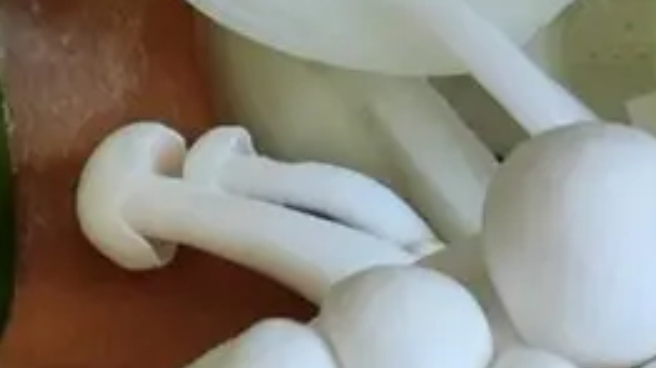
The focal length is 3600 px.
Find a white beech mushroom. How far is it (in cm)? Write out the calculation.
Position in the image: (209, 219)
Edges: (78, 178), (404, 264)
Apparent span = sqrt((404 - 78)^2 + (264 - 178)^2) = 337 px
True span ≈ 3.4 cm
Distance = focal length * true span / apparent span = 3600 * 3.4 / 337 = 36.3 cm
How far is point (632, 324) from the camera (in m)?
0.319
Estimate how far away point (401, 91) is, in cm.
36.3
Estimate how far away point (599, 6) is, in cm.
36.4
